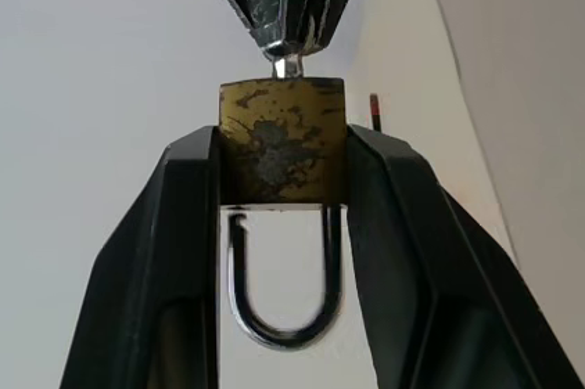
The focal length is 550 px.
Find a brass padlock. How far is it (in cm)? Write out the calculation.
Pixel: (280, 140)
Edges: (282, 79), (282, 202)
Size in pixels = 202 - 79 = 123 px
Physical size ≈ 2.1 cm
Distance from the camera = focal length · physical size / size in pixels = 550 · 2.1 / 123 = 9.4 cm
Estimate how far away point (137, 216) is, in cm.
7.4
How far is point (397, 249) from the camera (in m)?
0.068
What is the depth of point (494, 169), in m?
0.341
